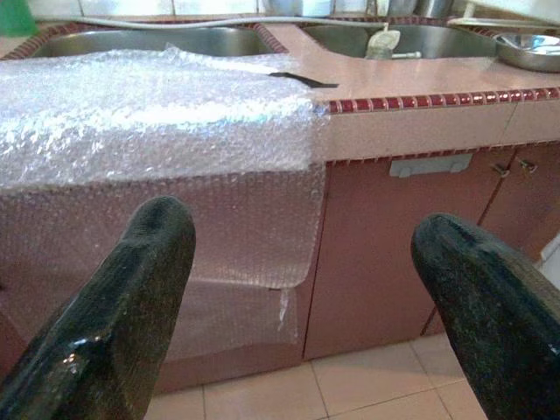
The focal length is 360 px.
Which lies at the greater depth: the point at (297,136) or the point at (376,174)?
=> The point at (376,174).
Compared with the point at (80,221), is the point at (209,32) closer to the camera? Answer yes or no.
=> No.
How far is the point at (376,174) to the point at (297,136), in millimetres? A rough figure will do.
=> Approx. 205 millimetres.
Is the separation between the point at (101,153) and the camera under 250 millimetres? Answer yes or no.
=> No.
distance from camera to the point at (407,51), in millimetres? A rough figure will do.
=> Approx. 885 millimetres.
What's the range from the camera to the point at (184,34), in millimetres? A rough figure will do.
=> Approx. 754 millimetres.
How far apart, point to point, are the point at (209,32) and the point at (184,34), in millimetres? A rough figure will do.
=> Approx. 54 millimetres.
